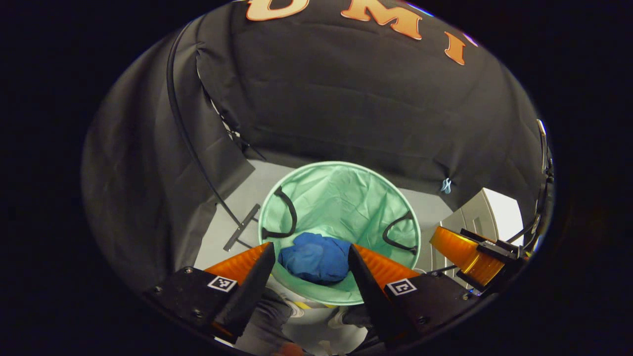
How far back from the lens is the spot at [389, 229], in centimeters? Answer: 34.9 cm.
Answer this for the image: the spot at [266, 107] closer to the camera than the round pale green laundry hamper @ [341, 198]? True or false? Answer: False.
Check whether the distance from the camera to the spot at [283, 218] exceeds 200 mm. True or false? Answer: True.
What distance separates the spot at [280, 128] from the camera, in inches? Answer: 30.9 in.
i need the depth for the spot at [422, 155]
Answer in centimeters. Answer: 78.4 cm.
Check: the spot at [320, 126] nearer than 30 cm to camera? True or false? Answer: False.
